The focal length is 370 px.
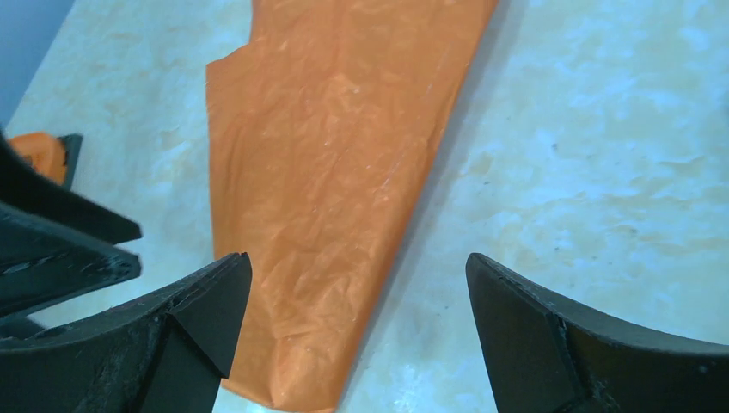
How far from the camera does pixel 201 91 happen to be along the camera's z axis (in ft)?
1.437

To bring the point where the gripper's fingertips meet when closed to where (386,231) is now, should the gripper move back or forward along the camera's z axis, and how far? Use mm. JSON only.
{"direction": "forward", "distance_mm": 133}

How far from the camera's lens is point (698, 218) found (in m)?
0.252

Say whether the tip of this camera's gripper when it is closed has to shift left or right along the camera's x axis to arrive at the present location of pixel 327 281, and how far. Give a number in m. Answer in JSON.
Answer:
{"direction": "left", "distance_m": 0.025}

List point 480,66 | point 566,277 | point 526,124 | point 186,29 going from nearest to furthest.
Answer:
1. point 566,277
2. point 526,124
3. point 480,66
4. point 186,29

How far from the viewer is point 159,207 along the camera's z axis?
0.406m

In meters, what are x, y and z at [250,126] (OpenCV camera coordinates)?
(-0.104, -0.075, 0.339)

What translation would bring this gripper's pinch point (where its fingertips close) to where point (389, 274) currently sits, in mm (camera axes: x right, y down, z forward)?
(24, 33, 158)

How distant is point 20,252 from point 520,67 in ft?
1.204

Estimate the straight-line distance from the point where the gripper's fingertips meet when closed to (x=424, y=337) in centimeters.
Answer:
16.4

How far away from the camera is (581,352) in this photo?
0.070m

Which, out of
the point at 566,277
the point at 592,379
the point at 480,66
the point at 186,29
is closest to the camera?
the point at 592,379

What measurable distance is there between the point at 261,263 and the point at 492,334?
0.723ft

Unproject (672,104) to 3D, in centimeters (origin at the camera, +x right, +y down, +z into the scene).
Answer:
(23.3, -7.9, 27.8)

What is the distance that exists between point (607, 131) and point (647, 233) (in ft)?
0.273

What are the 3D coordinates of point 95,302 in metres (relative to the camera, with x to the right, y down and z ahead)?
(-0.291, 0.101, 0.397)

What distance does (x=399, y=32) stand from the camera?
314mm

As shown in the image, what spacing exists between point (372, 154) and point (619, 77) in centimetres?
20.8

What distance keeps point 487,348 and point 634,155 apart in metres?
0.238

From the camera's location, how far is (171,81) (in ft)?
1.511

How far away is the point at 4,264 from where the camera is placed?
17.6cm

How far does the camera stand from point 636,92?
28.8 centimetres

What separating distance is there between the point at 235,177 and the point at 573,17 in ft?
1.074

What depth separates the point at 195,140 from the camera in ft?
1.374

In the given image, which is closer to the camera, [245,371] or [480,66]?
[245,371]

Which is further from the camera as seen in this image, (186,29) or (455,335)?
(186,29)

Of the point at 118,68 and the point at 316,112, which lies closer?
the point at 316,112
